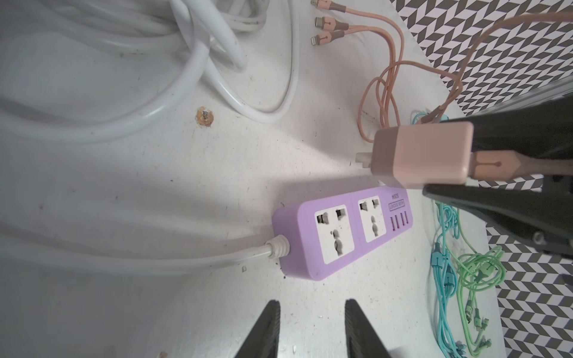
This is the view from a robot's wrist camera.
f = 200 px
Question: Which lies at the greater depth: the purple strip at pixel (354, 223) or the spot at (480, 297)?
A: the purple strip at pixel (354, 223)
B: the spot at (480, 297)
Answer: B

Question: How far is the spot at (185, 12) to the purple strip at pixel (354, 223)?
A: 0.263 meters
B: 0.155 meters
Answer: B

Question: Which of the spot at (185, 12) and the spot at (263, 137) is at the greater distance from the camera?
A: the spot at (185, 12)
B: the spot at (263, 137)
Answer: B

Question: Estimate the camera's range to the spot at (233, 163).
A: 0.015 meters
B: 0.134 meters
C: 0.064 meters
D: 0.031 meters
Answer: B

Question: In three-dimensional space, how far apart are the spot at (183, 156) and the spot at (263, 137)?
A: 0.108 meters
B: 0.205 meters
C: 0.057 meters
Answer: C

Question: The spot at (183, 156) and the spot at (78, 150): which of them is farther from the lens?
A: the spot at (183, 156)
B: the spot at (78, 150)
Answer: A

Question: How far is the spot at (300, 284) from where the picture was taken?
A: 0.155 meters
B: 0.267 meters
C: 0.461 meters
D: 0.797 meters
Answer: A

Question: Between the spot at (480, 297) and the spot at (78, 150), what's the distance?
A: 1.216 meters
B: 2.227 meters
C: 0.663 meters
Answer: C

